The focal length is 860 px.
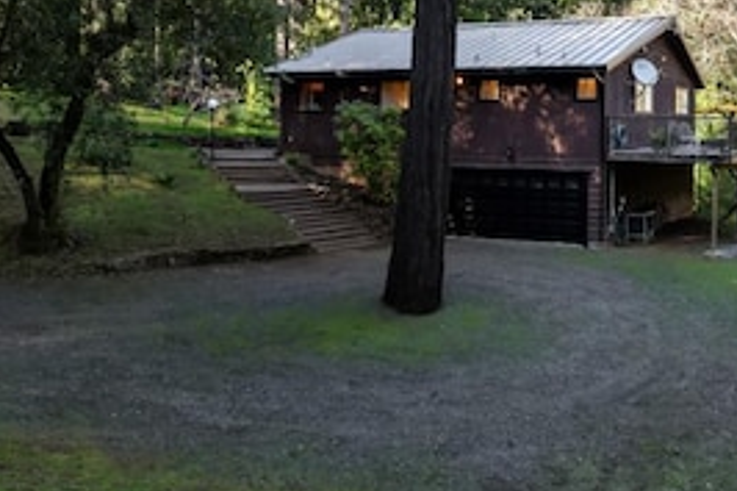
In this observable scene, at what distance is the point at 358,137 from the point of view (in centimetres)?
2241

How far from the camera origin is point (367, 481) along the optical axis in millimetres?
7895

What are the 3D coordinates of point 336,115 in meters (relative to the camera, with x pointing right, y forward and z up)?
(-0.78, 24.01, 3.59)

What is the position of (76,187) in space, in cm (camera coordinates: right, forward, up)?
(-618, 2069, 139)

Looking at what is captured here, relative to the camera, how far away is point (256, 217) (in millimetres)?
20532

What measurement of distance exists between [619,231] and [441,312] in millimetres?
9605

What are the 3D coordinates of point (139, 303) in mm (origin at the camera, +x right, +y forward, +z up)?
(-3357, 14530, -812)

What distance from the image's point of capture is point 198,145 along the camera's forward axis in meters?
26.8

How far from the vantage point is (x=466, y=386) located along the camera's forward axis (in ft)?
35.0

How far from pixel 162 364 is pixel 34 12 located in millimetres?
6688

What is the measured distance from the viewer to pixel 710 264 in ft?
58.9

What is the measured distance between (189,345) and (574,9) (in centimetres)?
2773

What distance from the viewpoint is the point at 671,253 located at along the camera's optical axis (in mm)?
19408

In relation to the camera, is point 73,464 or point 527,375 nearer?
point 73,464

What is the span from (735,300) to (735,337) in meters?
2.47

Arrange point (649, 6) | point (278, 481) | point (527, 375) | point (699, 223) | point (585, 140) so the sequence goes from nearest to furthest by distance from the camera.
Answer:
1. point (278, 481)
2. point (527, 375)
3. point (585, 140)
4. point (699, 223)
5. point (649, 6)

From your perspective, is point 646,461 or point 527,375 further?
point 527,375

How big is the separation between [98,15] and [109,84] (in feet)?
4.57

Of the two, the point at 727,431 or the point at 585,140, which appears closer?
the point at 727,431

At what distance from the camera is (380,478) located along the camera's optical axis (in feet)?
26.1

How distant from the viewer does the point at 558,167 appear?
21.0m

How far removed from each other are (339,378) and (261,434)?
203 centimetres

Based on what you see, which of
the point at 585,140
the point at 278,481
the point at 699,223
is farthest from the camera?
the point at 699,223
